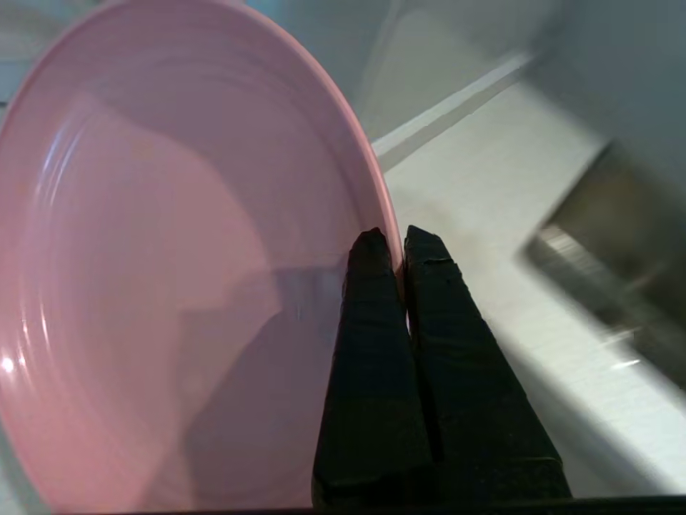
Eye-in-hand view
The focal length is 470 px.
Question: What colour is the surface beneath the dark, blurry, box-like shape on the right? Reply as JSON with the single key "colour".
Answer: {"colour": "white"}

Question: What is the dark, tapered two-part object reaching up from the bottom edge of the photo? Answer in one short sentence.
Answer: It is the gripper's pair of black fingers.

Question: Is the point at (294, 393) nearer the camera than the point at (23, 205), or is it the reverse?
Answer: point at (294, 393)

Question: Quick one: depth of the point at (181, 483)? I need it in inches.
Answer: 7.9

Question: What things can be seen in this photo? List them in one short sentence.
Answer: There is a pink plate, a black two-fingered gripper, a pale countertop and a blurry dark, shiny recess or box on the right.

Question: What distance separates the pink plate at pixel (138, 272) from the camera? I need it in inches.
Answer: 8.1

